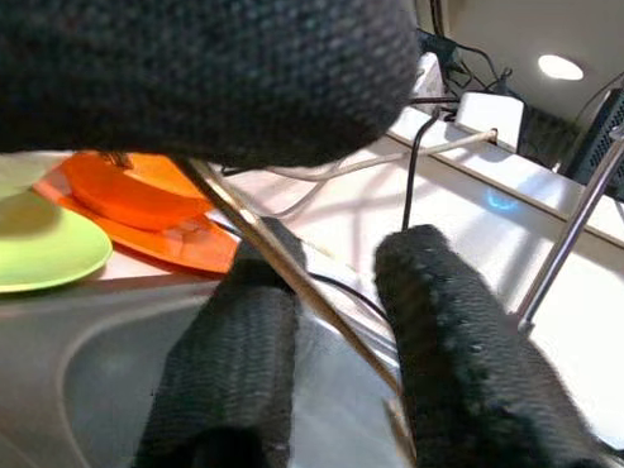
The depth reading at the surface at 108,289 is 32.1cm.
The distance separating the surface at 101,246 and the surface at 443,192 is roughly 38.2cm.
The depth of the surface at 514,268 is 55.7cm.
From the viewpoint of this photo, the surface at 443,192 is 58.0cm away.
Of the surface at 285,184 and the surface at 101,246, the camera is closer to the surface at 101,246.
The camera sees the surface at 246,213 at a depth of 7.3cm.
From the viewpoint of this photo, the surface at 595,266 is 53.1cm away.
